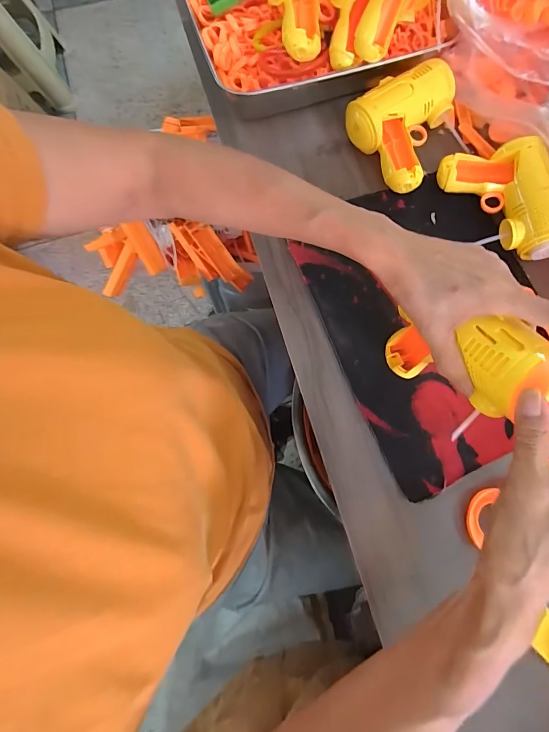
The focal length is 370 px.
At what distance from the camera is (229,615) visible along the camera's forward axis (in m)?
0.753

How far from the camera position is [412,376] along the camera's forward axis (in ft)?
1.120

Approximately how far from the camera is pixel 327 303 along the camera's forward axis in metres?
0.380

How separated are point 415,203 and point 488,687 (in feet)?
1.326

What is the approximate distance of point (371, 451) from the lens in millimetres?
365

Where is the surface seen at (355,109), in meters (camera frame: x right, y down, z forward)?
(0.092, -0.286, 0.359)

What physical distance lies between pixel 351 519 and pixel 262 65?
0.520 metres

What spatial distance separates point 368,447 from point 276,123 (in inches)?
15.87

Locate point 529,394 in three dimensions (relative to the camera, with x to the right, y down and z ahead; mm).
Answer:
(154, 16, 203)

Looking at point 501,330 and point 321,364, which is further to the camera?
point 321,364

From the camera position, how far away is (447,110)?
364 mm

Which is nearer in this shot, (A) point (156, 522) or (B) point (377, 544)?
(A) point (156, 522)

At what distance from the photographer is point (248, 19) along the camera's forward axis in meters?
0.404

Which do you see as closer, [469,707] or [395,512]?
[469,707]

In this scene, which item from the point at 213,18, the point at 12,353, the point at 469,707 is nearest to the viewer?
the point at 12,353

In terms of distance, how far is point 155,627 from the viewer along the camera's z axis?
22.7cm

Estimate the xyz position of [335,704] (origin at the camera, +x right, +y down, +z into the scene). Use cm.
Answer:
(4.5, 21.2, 26.7)

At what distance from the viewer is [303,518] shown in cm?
52.6

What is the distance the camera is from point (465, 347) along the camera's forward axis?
24.4cm

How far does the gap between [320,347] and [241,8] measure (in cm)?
44.0

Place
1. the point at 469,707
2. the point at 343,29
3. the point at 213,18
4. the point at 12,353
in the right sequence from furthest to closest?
the point at 213,18
the point at 343,29
the point at 469,707
the point at 12,353

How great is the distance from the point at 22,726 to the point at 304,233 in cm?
28.3

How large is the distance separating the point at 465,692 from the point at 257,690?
0.340 m
